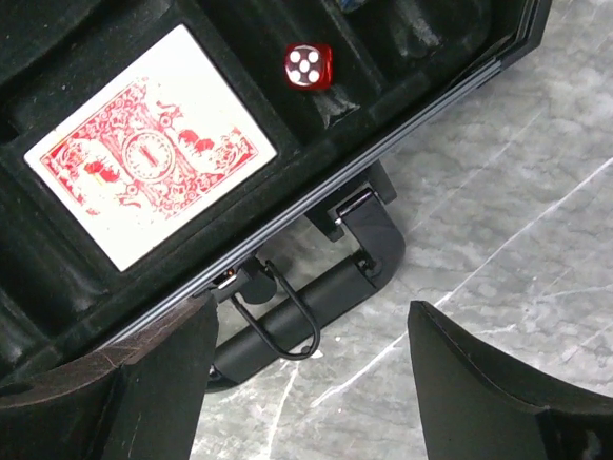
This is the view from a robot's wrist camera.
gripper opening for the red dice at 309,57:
1.9 centimetres
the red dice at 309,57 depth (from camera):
18.7 centimetres
